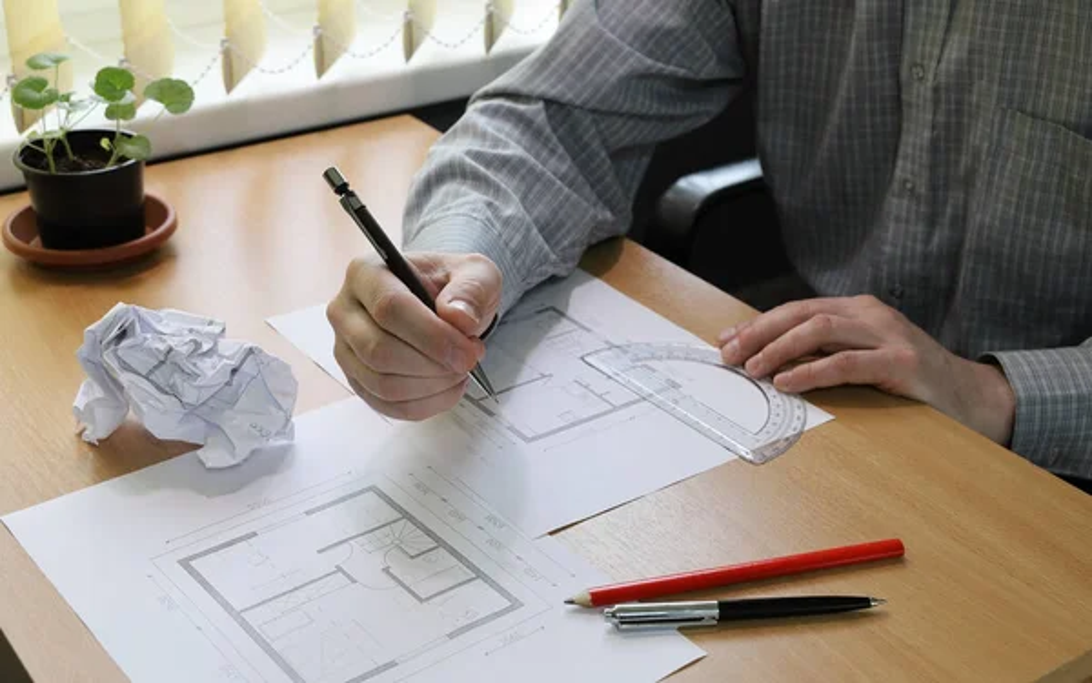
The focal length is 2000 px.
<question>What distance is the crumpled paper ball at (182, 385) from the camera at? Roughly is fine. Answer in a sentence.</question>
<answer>Seen from the camera, the crumpled paper ball at (182, 385) lies at a depth of 104cm.</answer>
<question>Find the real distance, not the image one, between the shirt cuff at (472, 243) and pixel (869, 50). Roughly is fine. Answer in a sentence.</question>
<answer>The real-world distance between the shirt cuff at (472, 243) and pixel (869, 50) is approximately 33cm.</answer>
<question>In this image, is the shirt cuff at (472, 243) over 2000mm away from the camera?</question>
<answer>No</answer>
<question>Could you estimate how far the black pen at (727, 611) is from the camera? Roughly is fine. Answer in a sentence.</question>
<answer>The estimated depth of the black pen at (727, 611) from the camera is 93cm.</answer>
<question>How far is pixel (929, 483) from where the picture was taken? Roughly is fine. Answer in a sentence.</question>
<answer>Pixel (929, 483) is at a depth of 104cm.</answer>
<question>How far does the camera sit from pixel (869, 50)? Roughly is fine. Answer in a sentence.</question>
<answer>The range from the camera to pixel (869, 50) is 133cm.</answer>
